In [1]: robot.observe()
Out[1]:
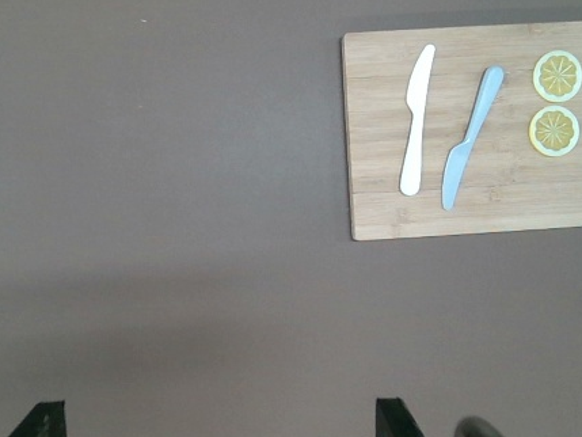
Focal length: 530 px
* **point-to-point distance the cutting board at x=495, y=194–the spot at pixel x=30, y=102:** 21.9 inches
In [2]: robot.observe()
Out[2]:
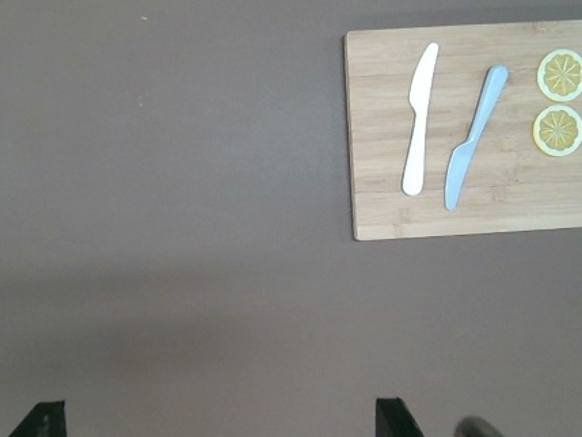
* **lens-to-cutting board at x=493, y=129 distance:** 24.5 inches
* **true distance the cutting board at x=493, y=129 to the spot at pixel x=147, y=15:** 16.6 inches
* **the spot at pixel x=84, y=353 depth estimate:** 23.8 inches
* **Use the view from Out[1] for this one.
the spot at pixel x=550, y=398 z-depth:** 26.1 inches
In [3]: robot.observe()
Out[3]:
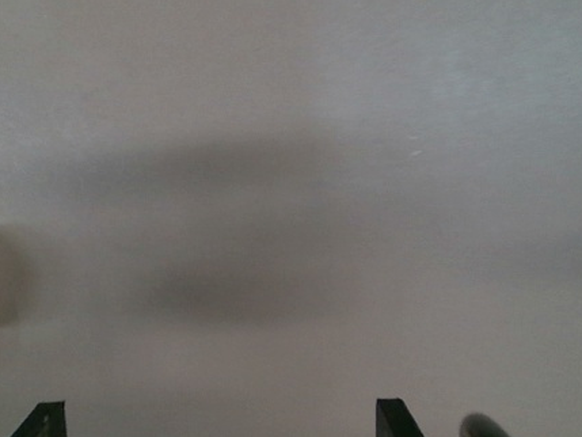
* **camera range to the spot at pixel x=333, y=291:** 13.8 inches
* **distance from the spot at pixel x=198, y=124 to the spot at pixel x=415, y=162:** 5.5 inches
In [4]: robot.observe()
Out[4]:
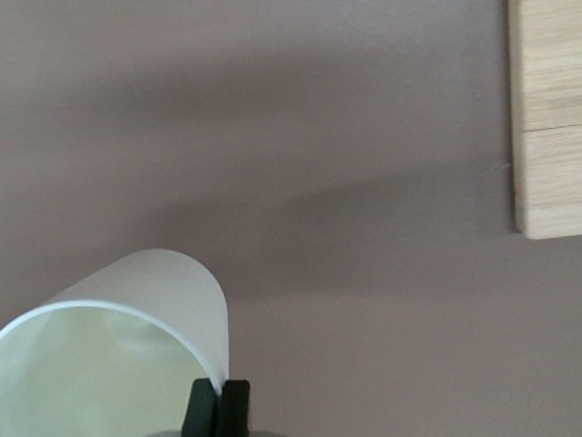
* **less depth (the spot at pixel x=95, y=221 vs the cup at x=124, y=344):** the cup at x=124, y=344
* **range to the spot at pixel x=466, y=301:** 11.7 inches
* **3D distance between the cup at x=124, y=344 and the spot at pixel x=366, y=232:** 5.4 inches
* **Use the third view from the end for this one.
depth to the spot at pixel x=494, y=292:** 25.5 inches
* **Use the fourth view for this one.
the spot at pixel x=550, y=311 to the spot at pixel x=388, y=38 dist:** 6.8 inches
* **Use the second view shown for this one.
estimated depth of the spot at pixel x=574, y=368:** 26.0 inches
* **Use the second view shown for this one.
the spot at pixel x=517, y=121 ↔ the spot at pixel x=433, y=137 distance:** 4.0 inches
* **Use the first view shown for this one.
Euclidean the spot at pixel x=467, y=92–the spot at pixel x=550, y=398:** 15.2 inches
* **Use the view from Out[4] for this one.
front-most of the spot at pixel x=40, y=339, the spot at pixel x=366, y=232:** the spot at pixel x=40, y=339
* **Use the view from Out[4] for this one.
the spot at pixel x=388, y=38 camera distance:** 9.9 inches
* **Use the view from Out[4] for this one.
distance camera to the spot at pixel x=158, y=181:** 11.1 inches
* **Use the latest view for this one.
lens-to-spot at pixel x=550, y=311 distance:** 11.6 inches
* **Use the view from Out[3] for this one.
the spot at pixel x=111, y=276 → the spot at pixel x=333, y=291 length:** 6.1 inches
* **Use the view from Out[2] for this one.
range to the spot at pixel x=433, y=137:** 24.3 inches
